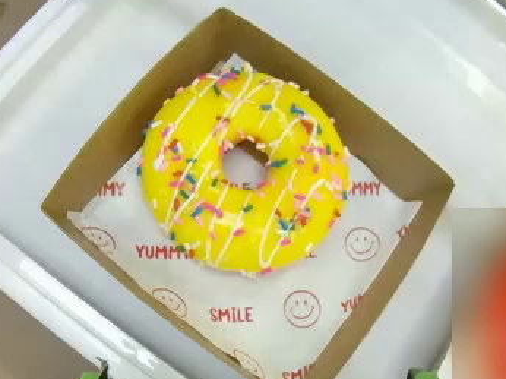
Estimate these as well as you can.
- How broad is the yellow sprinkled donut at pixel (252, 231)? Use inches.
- 3.5 in
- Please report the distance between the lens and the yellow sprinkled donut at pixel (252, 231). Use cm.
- 21.6 cm
